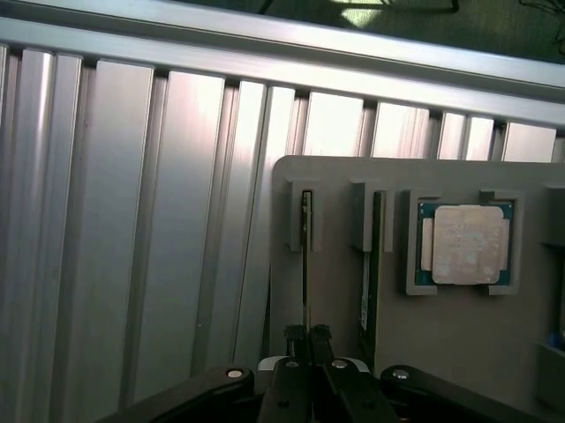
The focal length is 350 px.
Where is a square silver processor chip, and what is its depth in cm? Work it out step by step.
Pixel: (468, 231)
Opposite edges: (466, 283), (469, 205)
Apparent span = sqrt((469 - 466)**2 + (283 - 205)**2) = 78 px
Real span ~ 4.3 cm
Depth = focal length * real span / apparent span = 350 * 4.3 / 78 = 19.3 cm
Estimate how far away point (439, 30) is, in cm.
103.3
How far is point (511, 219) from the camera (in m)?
0.191
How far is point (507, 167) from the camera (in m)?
0.201
